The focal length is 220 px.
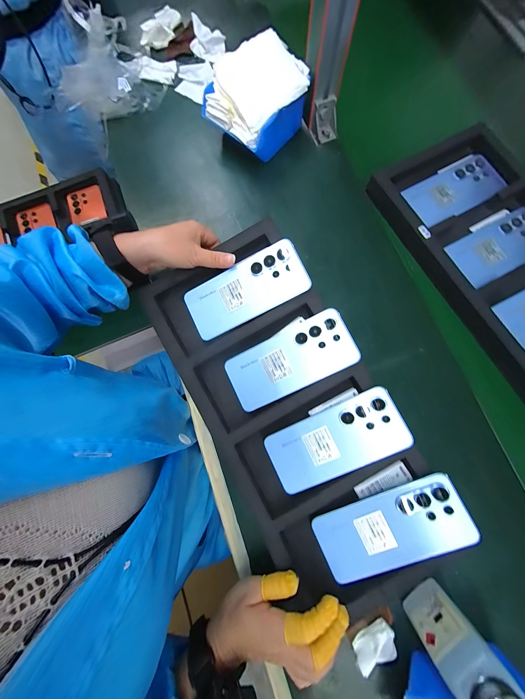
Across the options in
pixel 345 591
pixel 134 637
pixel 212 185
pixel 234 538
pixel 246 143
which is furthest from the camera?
pixel 212 185

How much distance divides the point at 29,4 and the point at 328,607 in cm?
118.8

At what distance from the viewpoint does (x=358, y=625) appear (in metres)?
0.280

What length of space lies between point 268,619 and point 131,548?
0.626ft

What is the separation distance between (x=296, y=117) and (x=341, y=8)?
108 mm

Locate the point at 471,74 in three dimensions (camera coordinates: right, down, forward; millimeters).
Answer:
(863, -1133, 922)

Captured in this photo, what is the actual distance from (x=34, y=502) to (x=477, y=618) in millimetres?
458

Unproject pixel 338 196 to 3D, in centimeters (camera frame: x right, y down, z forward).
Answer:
(12.8, -25.8, 37.6)

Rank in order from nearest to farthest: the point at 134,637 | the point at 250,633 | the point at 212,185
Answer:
the point at 134,637 < the point at 250,633 < the point at 212,185

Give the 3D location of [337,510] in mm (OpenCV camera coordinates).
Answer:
(93, 200, 278)

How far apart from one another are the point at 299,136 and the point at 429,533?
62.0 cm

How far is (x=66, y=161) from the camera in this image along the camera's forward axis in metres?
0.739

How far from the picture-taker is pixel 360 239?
0.364 meters

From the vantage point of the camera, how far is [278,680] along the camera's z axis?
0.895 feet

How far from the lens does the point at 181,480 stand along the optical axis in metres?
0.252

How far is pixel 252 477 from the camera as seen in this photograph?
29.2 cm

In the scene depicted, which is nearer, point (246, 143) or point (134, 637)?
point (134, 637)

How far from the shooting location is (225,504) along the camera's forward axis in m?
0.312

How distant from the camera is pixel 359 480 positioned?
0.281 metres

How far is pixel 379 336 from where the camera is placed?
1.129ft

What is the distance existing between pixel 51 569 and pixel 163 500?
3.02 inches

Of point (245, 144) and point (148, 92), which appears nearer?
point (245, 144)

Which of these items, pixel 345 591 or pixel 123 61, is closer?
pixel 345 591
